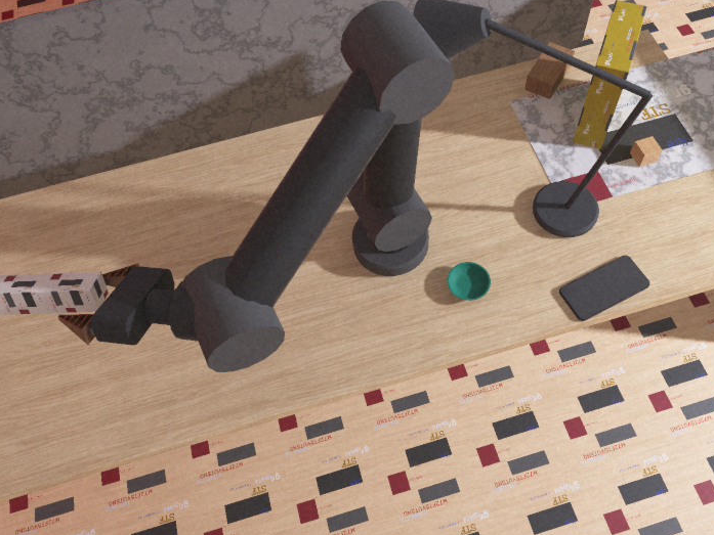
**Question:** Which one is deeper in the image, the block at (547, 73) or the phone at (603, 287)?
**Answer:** The block

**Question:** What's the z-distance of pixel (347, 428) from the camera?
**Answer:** Roughly 1.77 m

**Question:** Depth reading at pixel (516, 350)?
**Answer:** Roughly 1.83 m

